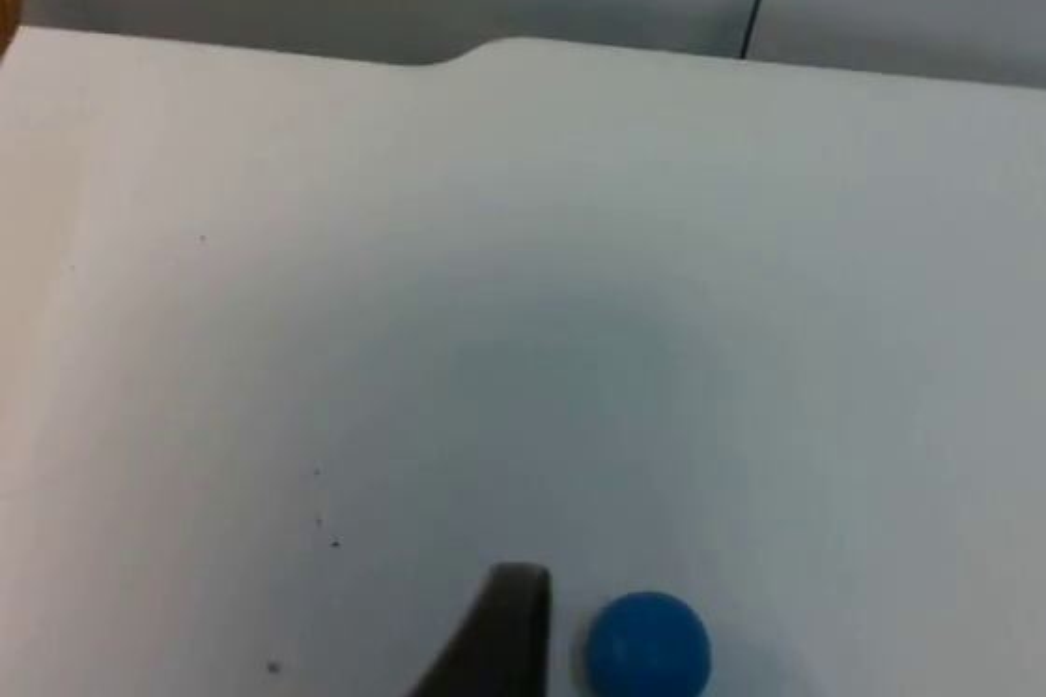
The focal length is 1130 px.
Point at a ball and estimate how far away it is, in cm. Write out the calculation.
Pixel: (645, 653)
Endpoints: (583, 656), (710, 656)
Size in pixels = 710 − 583 = 127 px
Real size ≈ 4.4 cm
Depth = focal length × real size ÷ size in pixels = 1130 × 4.4 ÷ 127 = 39.1 cm
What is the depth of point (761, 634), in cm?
42.7
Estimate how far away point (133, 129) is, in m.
0.54
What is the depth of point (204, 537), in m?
0.43
